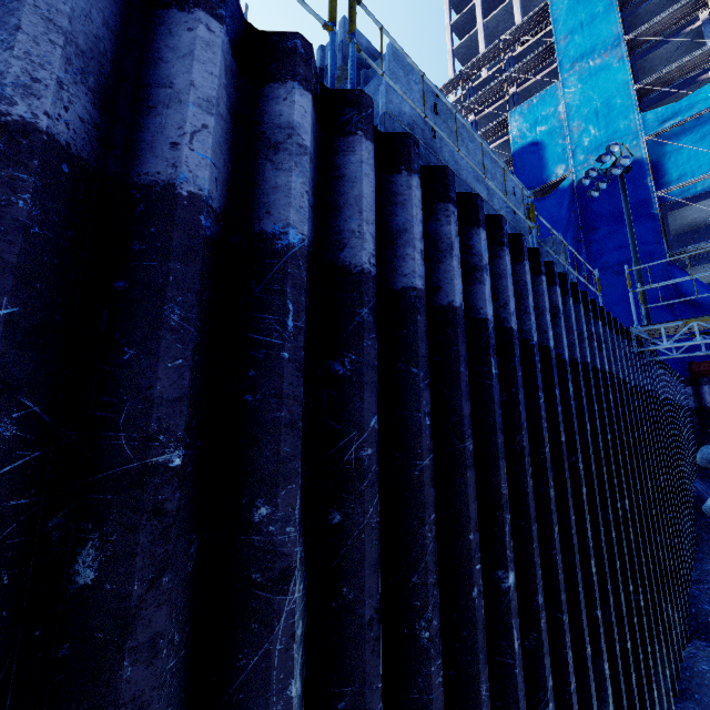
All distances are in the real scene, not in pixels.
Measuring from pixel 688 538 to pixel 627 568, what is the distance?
660 centimetres

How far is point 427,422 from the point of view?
2242 mm

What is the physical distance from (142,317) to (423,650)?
2195 mm

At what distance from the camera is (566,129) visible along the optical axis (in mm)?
26234

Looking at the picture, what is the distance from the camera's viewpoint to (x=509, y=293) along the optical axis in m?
3.47

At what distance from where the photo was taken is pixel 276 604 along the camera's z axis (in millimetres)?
1391

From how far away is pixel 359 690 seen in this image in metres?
1.62

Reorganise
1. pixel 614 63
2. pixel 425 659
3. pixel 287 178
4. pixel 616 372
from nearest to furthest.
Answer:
pixel 287 178 → pixel 425 659 → pixel 616 372 → pixel 614 63

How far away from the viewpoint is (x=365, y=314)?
78.6 inches

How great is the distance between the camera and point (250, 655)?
135cm

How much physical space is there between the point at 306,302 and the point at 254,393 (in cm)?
51

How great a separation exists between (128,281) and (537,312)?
13.5 feet

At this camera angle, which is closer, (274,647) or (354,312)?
(274,647)

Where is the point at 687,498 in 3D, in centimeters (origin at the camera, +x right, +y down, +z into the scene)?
(951, 411, 1016)

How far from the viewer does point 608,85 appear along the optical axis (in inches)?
966

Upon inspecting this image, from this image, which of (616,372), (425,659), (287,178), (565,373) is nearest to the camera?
(287,178)

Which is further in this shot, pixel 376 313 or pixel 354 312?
pixel 376 313

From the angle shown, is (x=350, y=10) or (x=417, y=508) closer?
(x=417, y=508)

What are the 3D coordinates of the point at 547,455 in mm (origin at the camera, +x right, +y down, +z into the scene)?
(1899, 990, 3502)

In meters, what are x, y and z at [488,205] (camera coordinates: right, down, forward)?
(1.98, -2.21, 5.27)

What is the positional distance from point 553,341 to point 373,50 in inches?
180

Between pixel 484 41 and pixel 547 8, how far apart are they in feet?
40.7

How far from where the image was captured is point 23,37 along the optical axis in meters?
1.11
